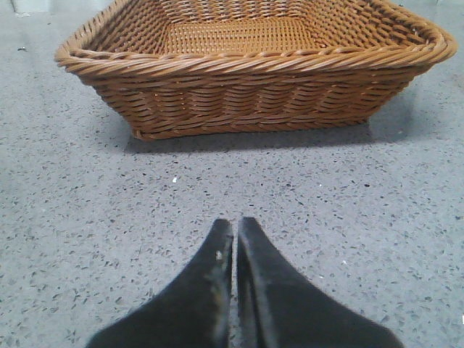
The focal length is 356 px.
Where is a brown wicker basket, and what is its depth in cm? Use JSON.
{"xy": [254, 79], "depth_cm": 20.8}
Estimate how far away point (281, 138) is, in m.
0.26
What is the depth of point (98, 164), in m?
0.23
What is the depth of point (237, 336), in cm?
14.5
